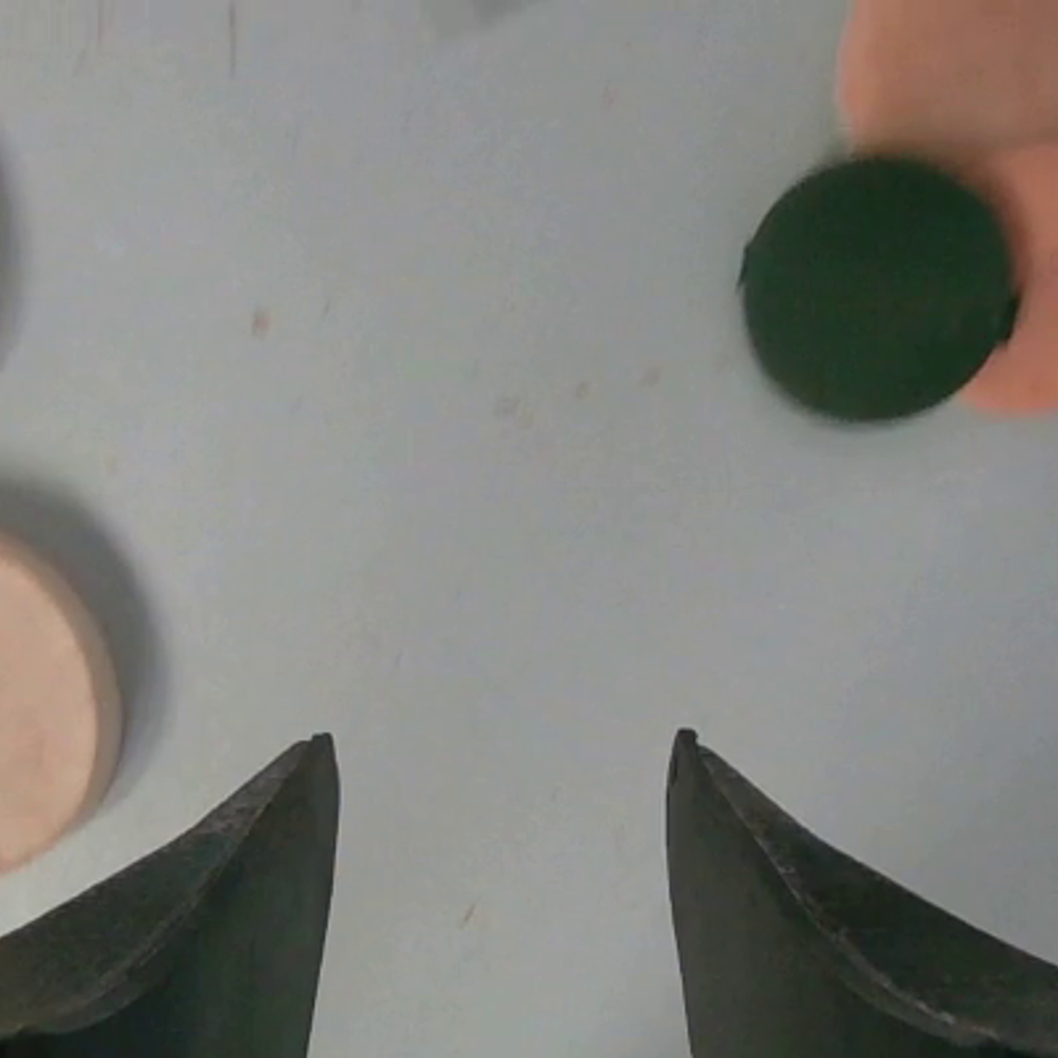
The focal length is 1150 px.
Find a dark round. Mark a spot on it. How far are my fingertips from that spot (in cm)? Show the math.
Where the fingertips would meet: at (498, 765), depth: about 14.9 cm
Dark round: at (876, 265), depth: about 22.0 cm
Ahead = object depth - fingertip depth = 22.0 - 14.9 = 7.1 cm
Right of the fingertips: about 7.2 cm
Down from the fingertips: about -8.8 cm
Straight-line distance = sqrt(ahead^2 + right^2 + down^2) = sqrt(7.1^2 + 7.2^2 + (-8.8)^2) = 13.4 cm
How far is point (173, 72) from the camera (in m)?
0.239
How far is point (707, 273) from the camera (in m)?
0.239
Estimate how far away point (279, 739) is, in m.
0.269
